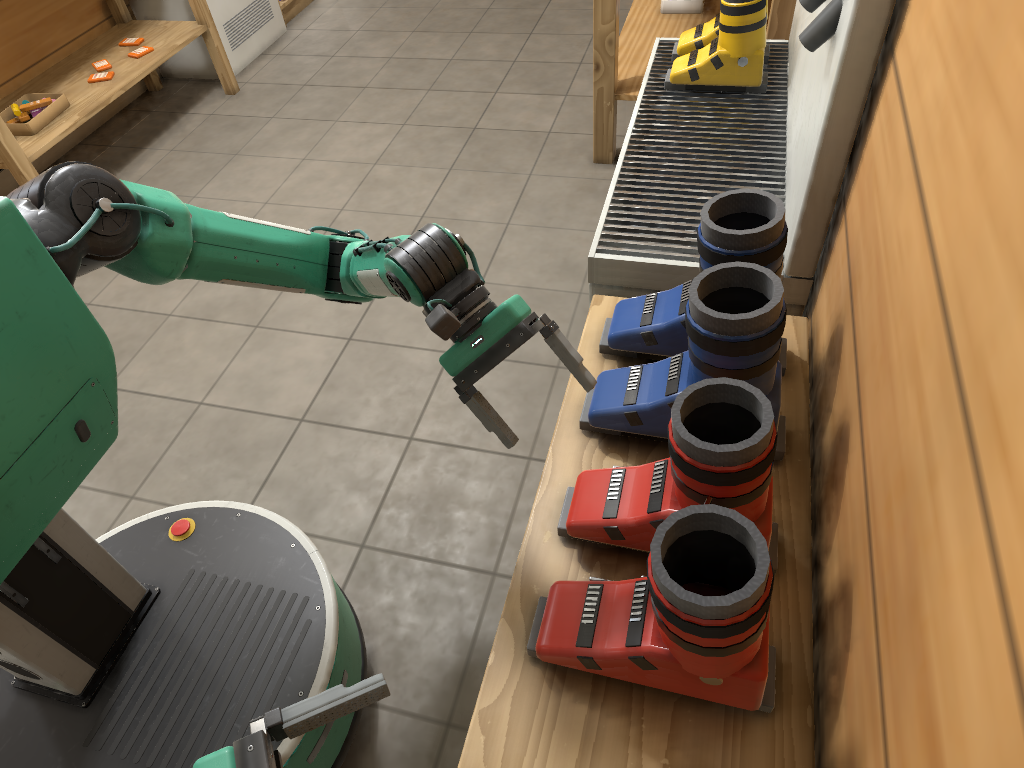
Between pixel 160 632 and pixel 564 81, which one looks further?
pixel 564 81

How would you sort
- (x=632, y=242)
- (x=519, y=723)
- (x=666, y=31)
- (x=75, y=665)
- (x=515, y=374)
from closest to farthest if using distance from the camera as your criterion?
(x=519, y=723) < (x=75, y=665) < (x=632, y=242) < (x=515, y=374) < (x=666, y=31)

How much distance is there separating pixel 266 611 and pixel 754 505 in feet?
2.598

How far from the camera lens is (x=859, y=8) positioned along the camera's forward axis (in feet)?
2.949

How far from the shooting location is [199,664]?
42.62 inches

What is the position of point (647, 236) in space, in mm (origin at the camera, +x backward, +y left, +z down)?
(-1334, -260, -283)

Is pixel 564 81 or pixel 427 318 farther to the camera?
pixel 564 81

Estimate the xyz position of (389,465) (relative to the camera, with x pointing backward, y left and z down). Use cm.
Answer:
(-164.8, 29.0, 19.3)

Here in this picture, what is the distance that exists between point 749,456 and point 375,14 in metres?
3.660

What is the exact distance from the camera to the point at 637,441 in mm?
1063

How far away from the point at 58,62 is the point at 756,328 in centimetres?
308.1

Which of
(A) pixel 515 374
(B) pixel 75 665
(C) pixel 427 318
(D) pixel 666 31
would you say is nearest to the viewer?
(C) pixel 427 318

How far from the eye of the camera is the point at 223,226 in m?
0.880

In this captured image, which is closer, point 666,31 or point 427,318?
point 427,318

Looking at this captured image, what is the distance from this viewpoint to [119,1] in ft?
9.655

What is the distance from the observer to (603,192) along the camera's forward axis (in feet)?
7.684

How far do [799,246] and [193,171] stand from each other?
2.354 metres

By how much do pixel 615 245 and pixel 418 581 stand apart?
0.787 m

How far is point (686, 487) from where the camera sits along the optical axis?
78.5cm

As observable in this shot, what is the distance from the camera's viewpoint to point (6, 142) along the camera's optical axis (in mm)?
2141

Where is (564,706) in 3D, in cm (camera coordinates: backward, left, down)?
(-81.5, -6.1, 37.8)

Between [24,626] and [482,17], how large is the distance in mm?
3372

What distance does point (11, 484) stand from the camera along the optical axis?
659 mm
